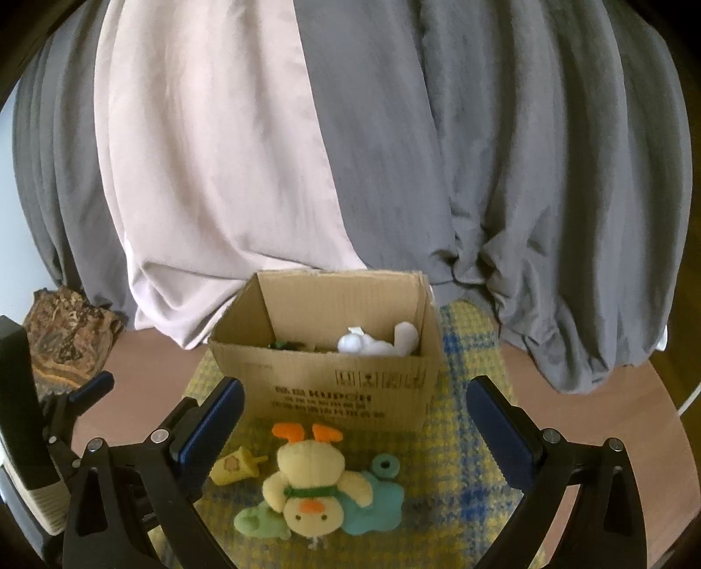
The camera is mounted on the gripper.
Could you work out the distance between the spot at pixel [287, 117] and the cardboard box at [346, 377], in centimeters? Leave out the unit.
38
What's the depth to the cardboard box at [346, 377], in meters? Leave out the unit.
0.24
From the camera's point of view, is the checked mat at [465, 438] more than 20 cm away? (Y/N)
Y
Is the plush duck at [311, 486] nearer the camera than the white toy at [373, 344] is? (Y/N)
Y
